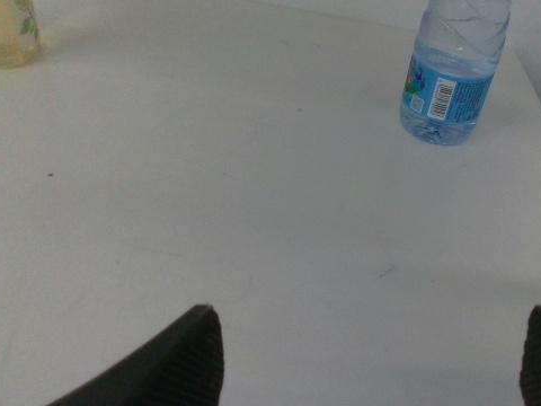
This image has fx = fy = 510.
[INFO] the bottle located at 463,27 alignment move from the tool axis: right: 7.7 centimeters, up: 6.5 centimeters
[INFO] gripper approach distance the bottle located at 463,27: 29.6 centimeters
